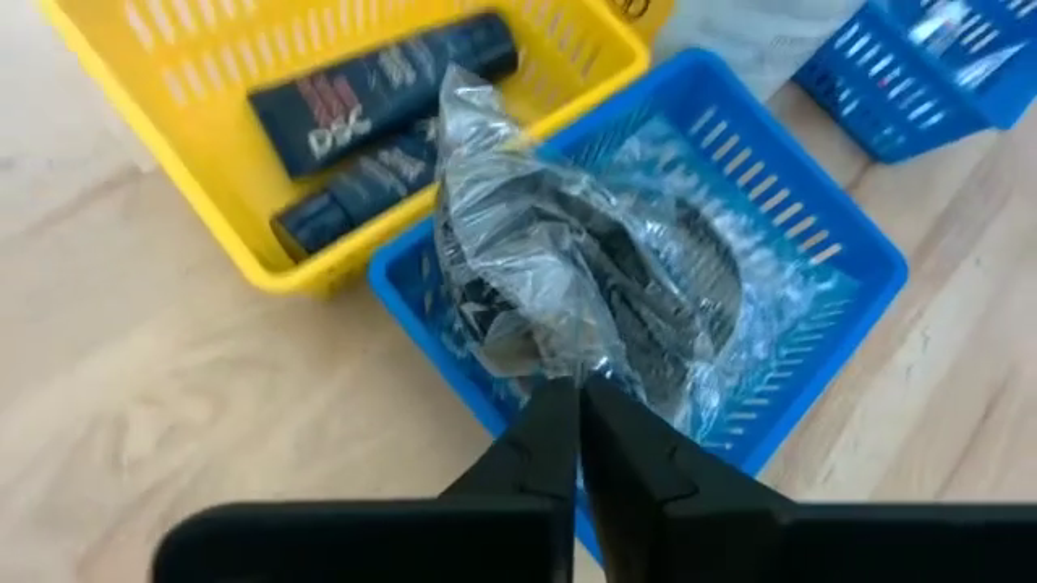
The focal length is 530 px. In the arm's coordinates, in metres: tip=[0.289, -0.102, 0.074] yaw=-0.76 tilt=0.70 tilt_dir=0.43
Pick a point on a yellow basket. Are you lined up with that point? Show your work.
Yellow basket: at (179, 55)
Going straight down, the gripper lands at: (480, 416)
Error right in the picture ≈ -0.112 m
Error up in the picture ≈ 0.116 m
Picture right, in the arm's axes = (cos(yaw), sin(yaw)) = (cos(-0.76), sin(-0.76)) = (0.725, -0.689)
Picture up, in the arm's axes = (-sin(yaw), cos(yaw)) = (0.689, 0.725)
Move = error right * picture right + error up * picture up = -0.112 * (0.725, -0.689) + 0.116 * (0.689, 0.725) = (-0.001, 0.161) m
Target = tip + move = (0.289, -0.102) + (-0.001, 0.161) = (0.288, 0.059) m
Distance to move = sqrt((-0.001)^2 + 0.161^2) = 0.161 m
Lined up (within 0.02 m)? 0.161 >= 0.02, so no
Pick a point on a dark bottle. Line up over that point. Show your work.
Dark bottle: at (358, 99)
Going straight down, the gripper lands at: (480, 416)
Error right in the picture ≈ -0.052 m
Error up in the picture ≈ 0.115 m
Picture right, in the arm's axes = (cos(yaw), sin(yaw)) = (cos(-0.76), sin(-0.76)) = (0.725, -0.689)
Picture up, in the arm's axes = (-sin(yaw), cos(yaw)) = (0.689, 0.725)
Move = error right * picture right + error up * picture up = -0.052 * (0.725, -0.689) + 0.115 * (0.689, 0.725) = (0.042, 0.119) m
Target = tip + move = (0.289, -0.102) + (0.042, 0.119) = (0.331, 0.017) m
Distance to move = sqrt(0.042^2 + 0.119^2) = 0.126 m
Lined up to begin with (within 0.02 m)? 0.126 >= 0.02, so no
